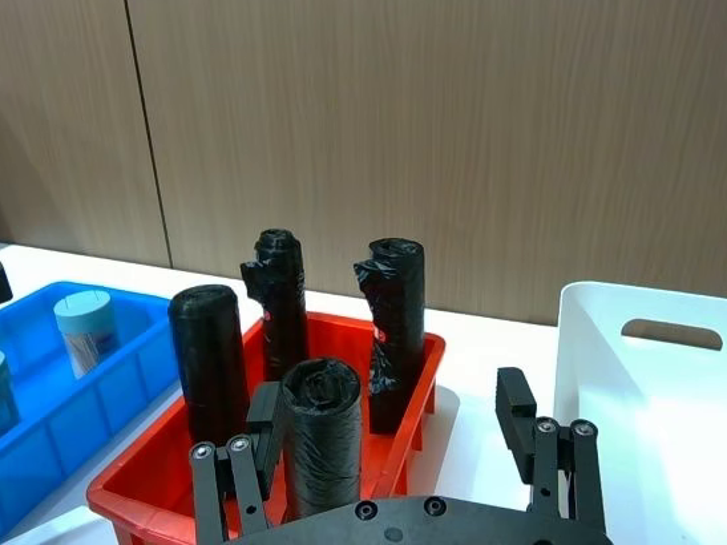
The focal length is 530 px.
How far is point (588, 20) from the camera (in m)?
0.487
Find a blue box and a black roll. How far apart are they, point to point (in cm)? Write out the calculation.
Blue box: pixel (71, 418), depth ≈ 40.0 cm
Black roll: pixel (204, 311), depth ≈ 33.5 cm
Offset across the image ≈ 15.6 cm
Depth offset = 40.0 - 33.5 = 6.5 cm
Straight-line distance = √(offset across the image² + depth offset²) = √(15.6² + 6.5²) = 16.9 cm
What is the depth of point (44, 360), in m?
0.543
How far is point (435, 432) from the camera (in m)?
0.455
